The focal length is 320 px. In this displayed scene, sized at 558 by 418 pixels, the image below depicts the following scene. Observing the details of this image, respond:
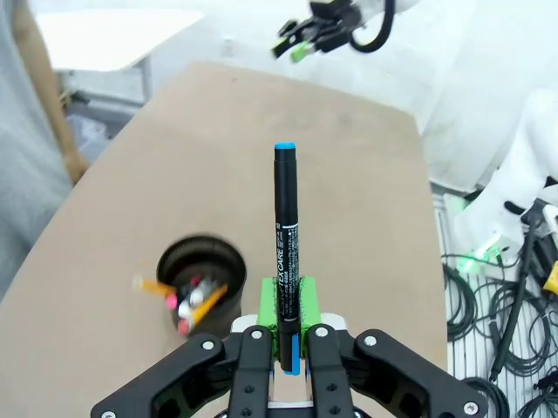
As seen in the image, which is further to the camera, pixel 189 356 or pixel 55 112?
pixel 55 112

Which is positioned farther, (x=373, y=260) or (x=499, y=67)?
(x=499, y=67)

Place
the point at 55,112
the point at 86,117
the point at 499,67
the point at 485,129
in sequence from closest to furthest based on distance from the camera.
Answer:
the point at 55,112, the point at 499,67, the point at 485,129, the point at 86,117

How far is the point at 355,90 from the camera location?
1567 mm

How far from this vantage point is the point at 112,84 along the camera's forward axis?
1.89m

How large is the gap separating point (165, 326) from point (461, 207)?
29.50 inches

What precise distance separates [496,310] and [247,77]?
0.78 meters

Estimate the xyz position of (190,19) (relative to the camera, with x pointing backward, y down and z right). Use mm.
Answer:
(-1010, -735, -334)

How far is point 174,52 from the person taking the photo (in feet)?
5.44

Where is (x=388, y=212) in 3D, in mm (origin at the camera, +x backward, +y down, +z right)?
(-495, -1, 179)

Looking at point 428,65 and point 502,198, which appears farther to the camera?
point 428,65

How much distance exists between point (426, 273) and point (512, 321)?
12.42 inches

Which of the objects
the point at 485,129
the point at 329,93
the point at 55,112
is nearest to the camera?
the point at 55,112

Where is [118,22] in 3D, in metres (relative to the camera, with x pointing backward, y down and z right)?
(-0.952, -0.740, -0.620)

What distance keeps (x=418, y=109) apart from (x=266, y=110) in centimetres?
124.7

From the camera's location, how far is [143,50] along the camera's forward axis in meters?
0.78

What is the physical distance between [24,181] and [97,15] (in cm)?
112.1

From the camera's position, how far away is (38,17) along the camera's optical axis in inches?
41.58

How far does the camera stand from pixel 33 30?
1.063ft

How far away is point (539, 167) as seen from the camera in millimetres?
459

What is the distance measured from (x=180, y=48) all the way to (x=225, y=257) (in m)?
1.75

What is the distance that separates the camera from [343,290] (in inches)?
15.50

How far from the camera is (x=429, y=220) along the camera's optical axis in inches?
19.71
